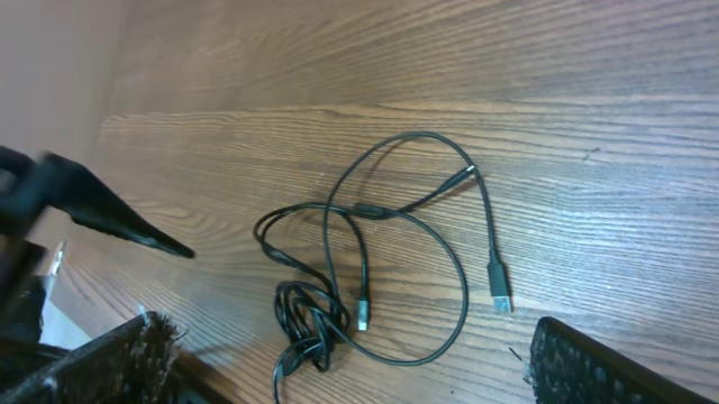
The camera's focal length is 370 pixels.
Q: Estimate how far from the lens the point at (153, 161) is. (Unit: inches)
A: 25.8
Q: How far does the point at (631, 178) lie from the point of view of this shot, in inches?
A: 10.1
Q: please estimate depth for the point at (253, 308)
(Unit: inches)
A: 17.2
Q: Estimate how far from the lens the point at (243, 157) is. (Unit: inches)
A: 20.0
Q: Camera distance of the point at (63, 174), in inches?
A: 7.1
Q: distance from camera to the point at (529, 63), in inches?
A: 12.3
Q: Estimate how far the point at (63, 174) lies from the point at (631, 178) in the physical scene. (Unit: inches)
A: 13.7
Q: How far off is the point at (210, 127) from whoever took this picture, in inches?
A: 22.5
